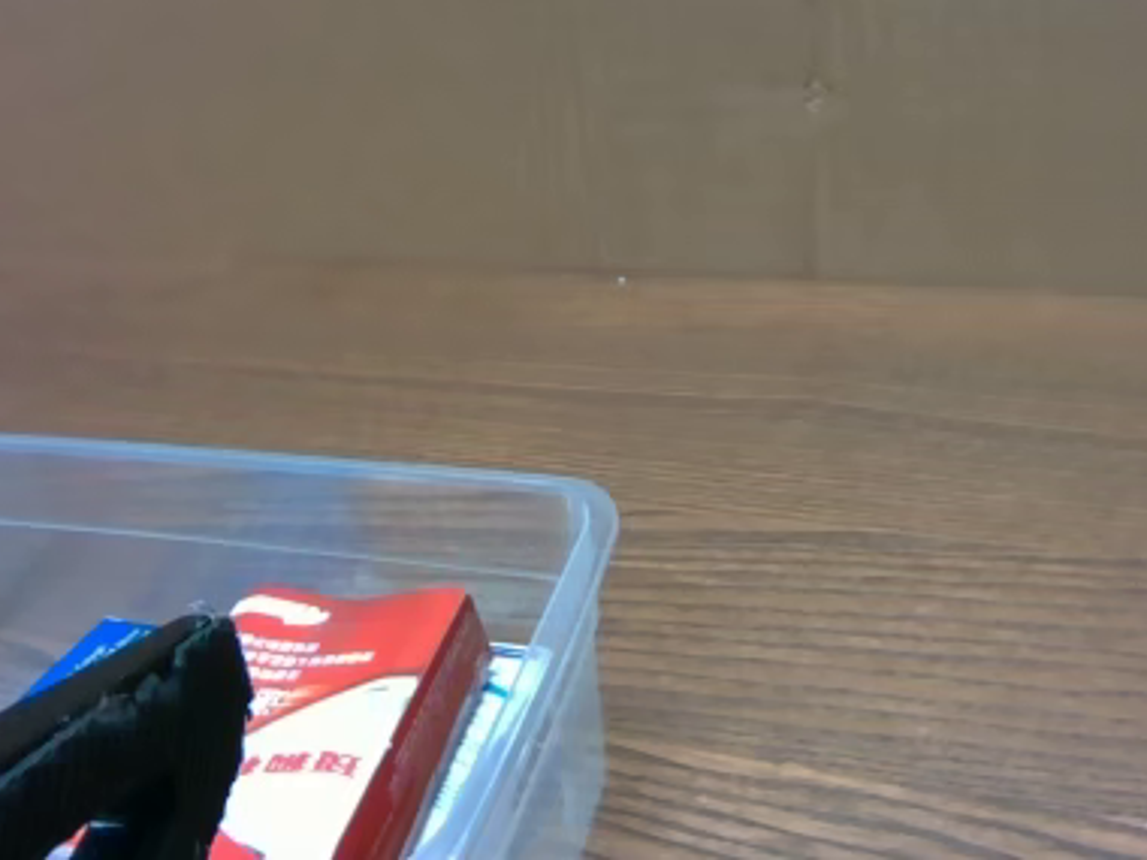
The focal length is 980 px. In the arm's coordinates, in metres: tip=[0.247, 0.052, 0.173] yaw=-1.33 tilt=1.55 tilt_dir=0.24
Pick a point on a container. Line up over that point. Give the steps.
Container: pixel (25, 538)
Going straight down, the gripper lands: below the image
Gap right in the image: about -0.247 m
Gap up in the image: about 0.202 m
Image right, in the arm's axes = (cos(yaw), sin(yaw)) = (cos(-1.33), sin(-1.33)) = (0.238, -0.971)
Image up, in the arm's axes = (-sin(yaw), cos(yaw)) = (0.971, 0.238)
Move = gap right * image right + gap up * image up = -0.247 * (0.238, -0.971) + 0.202 * (0.971, 0.238) = (0.137, 0.288) m
Goal = tip + move = (0.247, 0.052) + (0.137, 0.288) = (0.384, 0.340) m
Length of the move = sqrt(0.137^2 + 0.288^2) = 0.319 m
Lined up to begin with (within 0.02 m)? 0.319 >= 0.02, so no
